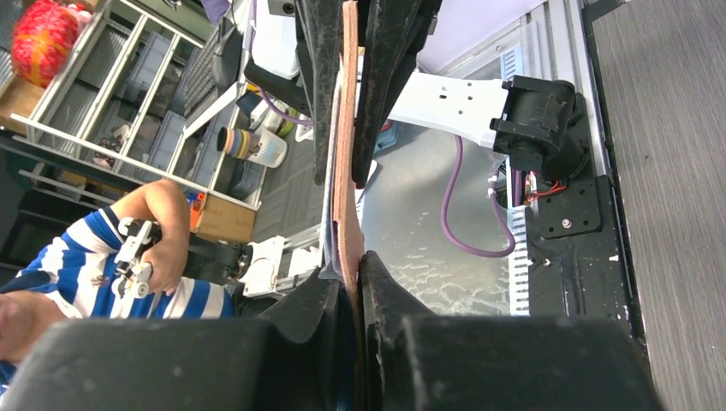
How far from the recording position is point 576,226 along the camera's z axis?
0.43 meters

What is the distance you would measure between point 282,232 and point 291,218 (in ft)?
0.47

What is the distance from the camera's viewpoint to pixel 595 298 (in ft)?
1.30

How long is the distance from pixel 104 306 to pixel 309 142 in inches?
103.14

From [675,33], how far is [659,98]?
0.278ft

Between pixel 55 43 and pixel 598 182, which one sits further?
pixel 55 43

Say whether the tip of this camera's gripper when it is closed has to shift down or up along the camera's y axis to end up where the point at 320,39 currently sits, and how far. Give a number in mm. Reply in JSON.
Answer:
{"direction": "up", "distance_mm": 81}

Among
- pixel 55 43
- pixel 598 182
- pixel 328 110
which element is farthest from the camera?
pixel 55 43

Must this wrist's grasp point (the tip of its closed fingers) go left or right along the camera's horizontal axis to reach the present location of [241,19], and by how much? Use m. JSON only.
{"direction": "left", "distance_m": 0.182}

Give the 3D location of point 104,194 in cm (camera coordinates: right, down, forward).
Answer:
(-257.6, -15.6, 372.7)

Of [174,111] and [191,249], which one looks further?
[174,111]

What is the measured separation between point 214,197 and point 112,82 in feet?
4.60

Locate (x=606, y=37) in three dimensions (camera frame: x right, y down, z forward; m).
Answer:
(0.337, -0.235, 0.497)

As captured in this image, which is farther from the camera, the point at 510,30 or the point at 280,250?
the point at 280,250

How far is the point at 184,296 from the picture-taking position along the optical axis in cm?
94.5

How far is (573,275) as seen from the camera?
42.0cm

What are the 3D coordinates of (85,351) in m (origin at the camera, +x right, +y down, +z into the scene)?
(-0.024, 0.012, 0.032)

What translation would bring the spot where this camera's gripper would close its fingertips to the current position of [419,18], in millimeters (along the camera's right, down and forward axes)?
(29, -99, 6)

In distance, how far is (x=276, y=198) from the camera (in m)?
3.51

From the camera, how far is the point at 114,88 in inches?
135.90

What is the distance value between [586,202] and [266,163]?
347.8cm

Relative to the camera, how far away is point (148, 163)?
3467 mm

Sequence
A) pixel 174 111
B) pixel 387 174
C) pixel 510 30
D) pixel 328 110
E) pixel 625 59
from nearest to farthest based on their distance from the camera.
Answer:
pixel 328 110, pixel 625 59, pixel 510 30, pixel 387 174, pixel 174 111

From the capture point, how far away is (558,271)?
0.43 m

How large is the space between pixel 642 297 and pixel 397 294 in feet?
1.28

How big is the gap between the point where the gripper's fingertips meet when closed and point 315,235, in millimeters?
751

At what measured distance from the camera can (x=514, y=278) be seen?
0.47 m
